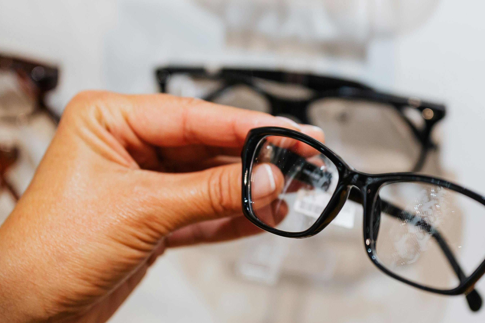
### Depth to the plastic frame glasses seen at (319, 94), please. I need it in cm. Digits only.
37.8

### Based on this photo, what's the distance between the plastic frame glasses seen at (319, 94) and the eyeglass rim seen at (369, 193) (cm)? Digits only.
9.4

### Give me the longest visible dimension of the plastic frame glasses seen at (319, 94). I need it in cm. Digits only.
13.4

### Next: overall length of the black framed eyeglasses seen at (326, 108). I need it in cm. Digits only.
13.5

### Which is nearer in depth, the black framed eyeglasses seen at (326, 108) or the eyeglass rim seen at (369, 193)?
eyeglass rim

